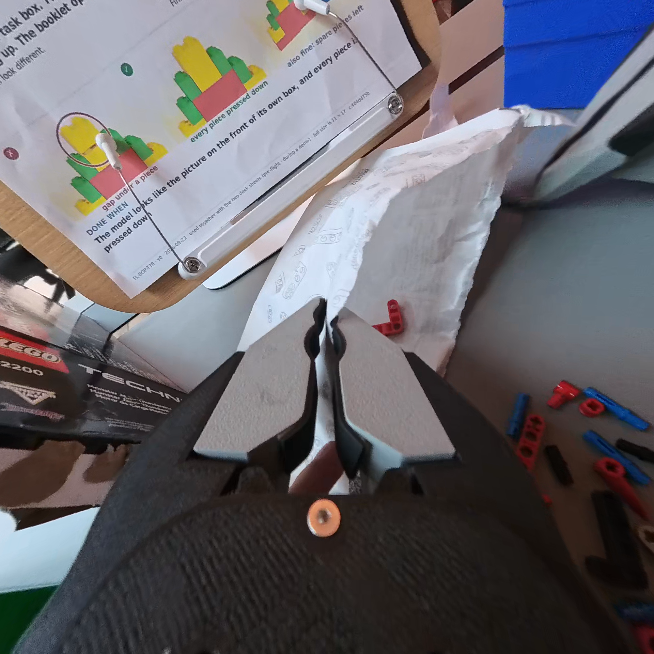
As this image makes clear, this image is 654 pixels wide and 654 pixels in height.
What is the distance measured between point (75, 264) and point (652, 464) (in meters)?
0.34

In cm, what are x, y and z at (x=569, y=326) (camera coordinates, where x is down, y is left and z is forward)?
(0.0, -13.8, 15.6)

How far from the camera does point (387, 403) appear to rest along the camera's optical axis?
0.08 metres

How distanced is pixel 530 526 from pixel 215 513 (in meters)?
0.06

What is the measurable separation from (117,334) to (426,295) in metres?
0.36

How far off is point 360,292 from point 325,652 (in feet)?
0.49

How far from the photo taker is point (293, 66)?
193mm

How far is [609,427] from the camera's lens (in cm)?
12.9

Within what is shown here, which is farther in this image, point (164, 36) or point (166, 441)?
point (164, 36)

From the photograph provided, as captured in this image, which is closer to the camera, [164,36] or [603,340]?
[603,340]

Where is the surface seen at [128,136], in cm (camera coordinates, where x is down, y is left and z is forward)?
(-12.5, 13.0, 18.0)

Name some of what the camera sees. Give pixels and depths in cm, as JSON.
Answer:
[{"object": "black set box", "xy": [70, 396], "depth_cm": 11.9}, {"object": "instruction sheet", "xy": [212, 106], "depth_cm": 18.7}, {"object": "white paper parts bag", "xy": [407, 230], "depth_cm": 16.3}]

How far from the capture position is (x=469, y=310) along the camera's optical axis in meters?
0.18

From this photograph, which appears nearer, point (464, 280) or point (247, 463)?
point (247, 463)

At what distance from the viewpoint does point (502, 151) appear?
0.496 feet

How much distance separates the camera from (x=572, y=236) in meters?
0.18

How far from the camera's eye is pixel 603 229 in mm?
175

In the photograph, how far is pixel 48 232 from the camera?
0.598ft
